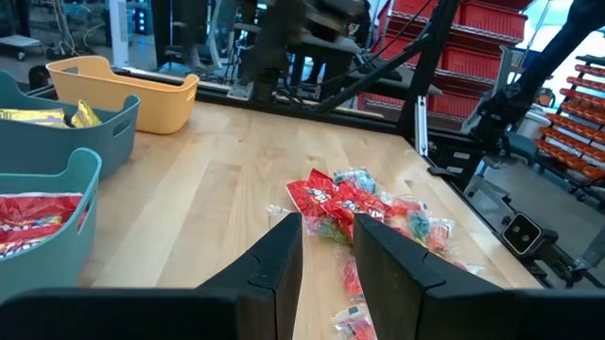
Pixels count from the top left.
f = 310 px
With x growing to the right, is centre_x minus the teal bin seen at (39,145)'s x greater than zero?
yes
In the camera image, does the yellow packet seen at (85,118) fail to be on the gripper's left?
no
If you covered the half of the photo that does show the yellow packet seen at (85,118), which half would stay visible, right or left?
right
